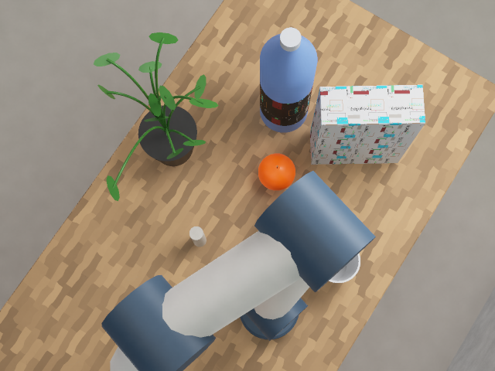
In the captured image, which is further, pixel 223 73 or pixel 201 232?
pixel 223 73

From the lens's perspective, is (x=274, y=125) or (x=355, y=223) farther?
(x=274, y=125)

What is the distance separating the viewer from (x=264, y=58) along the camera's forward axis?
1.11 m

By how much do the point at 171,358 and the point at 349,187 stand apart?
69.1cm

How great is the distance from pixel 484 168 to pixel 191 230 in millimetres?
1305

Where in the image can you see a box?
(365, 124)

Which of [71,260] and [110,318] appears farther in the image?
[71,260]

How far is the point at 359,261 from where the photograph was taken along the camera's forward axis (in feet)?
3.95

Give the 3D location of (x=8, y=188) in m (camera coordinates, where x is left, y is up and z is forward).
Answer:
(0.728, -0.011, 2.251)

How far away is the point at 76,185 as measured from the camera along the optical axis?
7.382 feet

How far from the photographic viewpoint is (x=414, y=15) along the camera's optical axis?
2.36 metres

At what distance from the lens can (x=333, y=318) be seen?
4.151 ft

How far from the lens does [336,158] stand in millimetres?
1292

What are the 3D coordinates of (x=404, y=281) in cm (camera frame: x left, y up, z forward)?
(-46.1, -28.2, 216.6)

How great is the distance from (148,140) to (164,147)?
2.9 centimetres

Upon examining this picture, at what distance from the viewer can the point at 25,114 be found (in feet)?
7.56

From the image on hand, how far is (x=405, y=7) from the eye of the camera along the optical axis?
2.37m

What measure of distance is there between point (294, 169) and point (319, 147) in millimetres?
81
